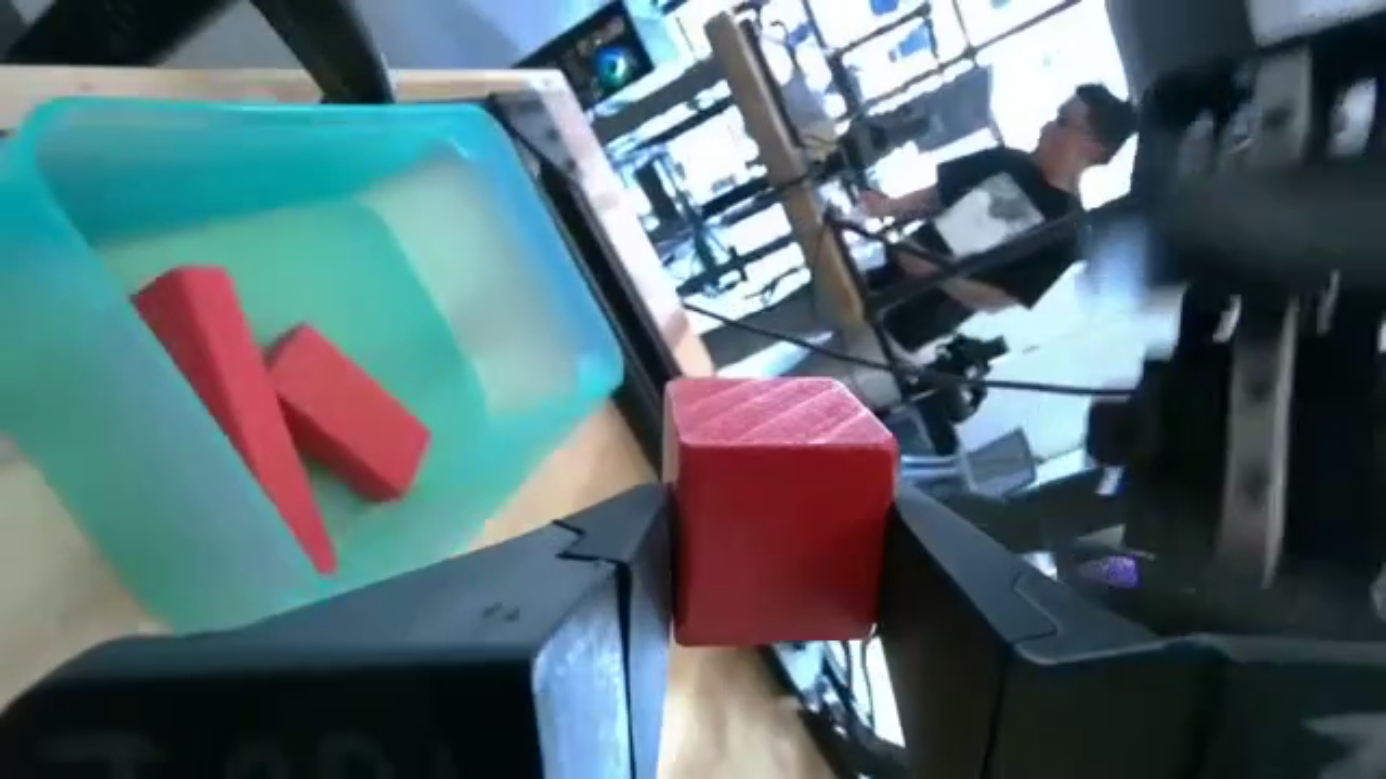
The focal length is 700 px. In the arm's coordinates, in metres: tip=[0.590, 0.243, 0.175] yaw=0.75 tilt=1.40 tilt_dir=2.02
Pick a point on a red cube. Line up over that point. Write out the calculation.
Red cube: pixel (782, 509)
Going straight down, the gripper lands at: (139, 749)
Offset right in the picture ≈ -0.012 m (as if seen from straight overhead; perspective puts the point's pixel right of the landing spot)
Offset up in the picture ≈ -0.010 m (as if seen from straight overhead; perspective puts the point's pixel above the landing spot)
Picture right, in the arm's axes = (cos(yaw), sin(yaw)) = (cos(0.75), sin(0.75)) = (0.732, 0.682)
Picture up, in the arm's axes = (-sin(yaw), cos(yaw)) = (-0.682, 0.732)
Move = offset right · picture right + offset up · picture up = -0.012 · (0.732, 0.682) + (-0.010) · (-0.682, 0.732) = (-0.002, -0.016) m
Target = tip + move = (0.590, 0.243) + (-0.002, -0.016) = (0.588, 0.227) m
Length of the move = √((-0.002)² + (-0.016)²) = 0.016 m
Lined up before moving (within 0.02 m)? 0.016 < 0.02, so yes
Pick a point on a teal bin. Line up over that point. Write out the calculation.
Teal bin: pixel (542, 258)
Going straight down, the gripper lands at: (139, 749)
Offset right in the picture ≈ 0.015 m
Offset up in the picture ≈ 0.201 m
Picture right, in the arm's axes = (cos(yaw), sin(yaw)) = (cos(0.75), sin(0.75)) = (0.732, 0.682)
Picture up, in the arm's axes = (-sin(yaw), cos(yaw)) = (-0.682, 0.732)
Move = offset right · picture right + offset up · picture up = 0.015 · (0.732, 0.682) + 0.201 · (-0.682, 0.732) = (-0.126, 0.157) m
Target = tip + move = (0.590, 0.243) + (-0.126, 0.157) = (0.464, 0.400) m
Length of the move = √((-0.126)² + 0.157²) = 0.201 m
Lined up before moving (within 0.02 m)? 0.201 ≥ 0.02, so no
